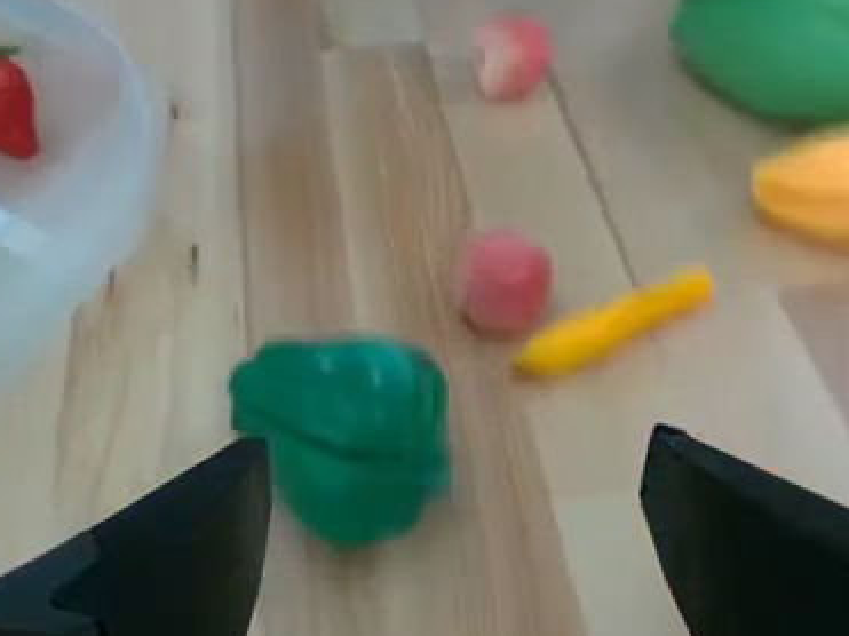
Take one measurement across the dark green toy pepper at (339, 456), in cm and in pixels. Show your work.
Actual size ≈ 4.8 cm
Opposite edges: (336, 339), (343, 548)
Apparent size = √((343 − 336)² + (548 − 339)²) = 209 px
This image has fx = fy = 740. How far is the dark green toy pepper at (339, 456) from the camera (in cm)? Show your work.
Depth = focal length × actual size ÷ apparent size = 740 × 4.8 ÷ 209 = 17.0 cm
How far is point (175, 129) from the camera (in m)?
0.274
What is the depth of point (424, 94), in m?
0.284
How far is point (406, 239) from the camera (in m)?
0.243
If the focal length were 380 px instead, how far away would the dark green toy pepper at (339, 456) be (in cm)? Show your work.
Depth = focal length × actual size ÷ apparent size = 380 × 4.8 ÷ 209 = 8.7 cm
